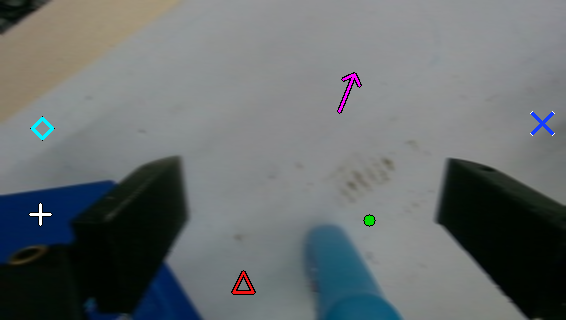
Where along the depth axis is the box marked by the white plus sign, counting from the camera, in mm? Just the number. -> 216
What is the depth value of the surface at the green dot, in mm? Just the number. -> 313
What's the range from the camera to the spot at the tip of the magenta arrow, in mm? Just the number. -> 306
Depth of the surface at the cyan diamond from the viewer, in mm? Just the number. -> 315
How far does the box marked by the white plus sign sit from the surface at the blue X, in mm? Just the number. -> 474
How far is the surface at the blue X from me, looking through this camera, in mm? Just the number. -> 306
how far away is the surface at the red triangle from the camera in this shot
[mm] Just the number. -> 318
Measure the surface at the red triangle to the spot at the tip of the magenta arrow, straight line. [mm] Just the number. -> 255
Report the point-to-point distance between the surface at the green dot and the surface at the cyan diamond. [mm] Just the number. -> 371
